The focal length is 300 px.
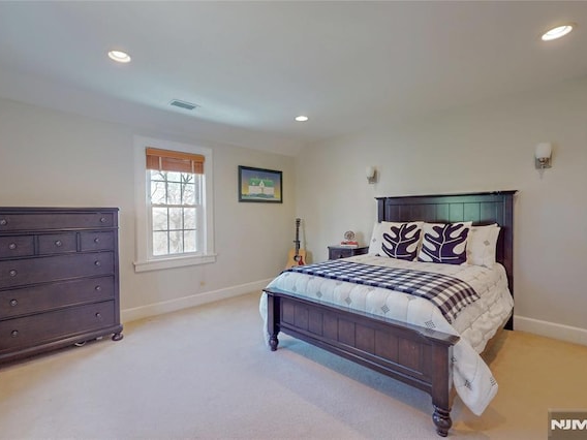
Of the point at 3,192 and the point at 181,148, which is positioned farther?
the point at 181,148

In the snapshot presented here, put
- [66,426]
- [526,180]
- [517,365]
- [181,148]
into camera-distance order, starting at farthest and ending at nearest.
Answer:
[181,148], [526,180], [517,365], [66,426]

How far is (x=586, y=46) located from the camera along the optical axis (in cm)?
239

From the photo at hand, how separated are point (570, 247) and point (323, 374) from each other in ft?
8.83

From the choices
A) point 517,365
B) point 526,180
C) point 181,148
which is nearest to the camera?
point 517,365

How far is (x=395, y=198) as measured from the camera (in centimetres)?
415

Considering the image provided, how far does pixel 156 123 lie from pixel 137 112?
27 centimetres

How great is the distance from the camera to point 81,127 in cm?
314

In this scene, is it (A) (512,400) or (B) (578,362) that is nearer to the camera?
(A) (512,400)

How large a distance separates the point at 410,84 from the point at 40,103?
141 inches

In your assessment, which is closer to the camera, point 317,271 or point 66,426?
point 66,426

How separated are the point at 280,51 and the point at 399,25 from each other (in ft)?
2.76

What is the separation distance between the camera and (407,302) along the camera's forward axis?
2.05 metres

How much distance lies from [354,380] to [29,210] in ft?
9.78

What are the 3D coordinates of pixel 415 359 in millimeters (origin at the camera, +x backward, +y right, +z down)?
(-1954, 774, 889)

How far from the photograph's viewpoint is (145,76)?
2.65 metres

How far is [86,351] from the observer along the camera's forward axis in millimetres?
2707

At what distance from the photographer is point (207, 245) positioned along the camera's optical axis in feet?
14.0

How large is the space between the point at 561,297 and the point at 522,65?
2243 mm

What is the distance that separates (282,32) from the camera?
6.77 feet

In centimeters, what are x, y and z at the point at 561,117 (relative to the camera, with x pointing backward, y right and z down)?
(-304, 260, -100)

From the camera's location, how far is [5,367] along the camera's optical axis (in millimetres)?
2404

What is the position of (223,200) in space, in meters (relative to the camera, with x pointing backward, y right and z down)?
(-4.48, -1.05, -0.29)
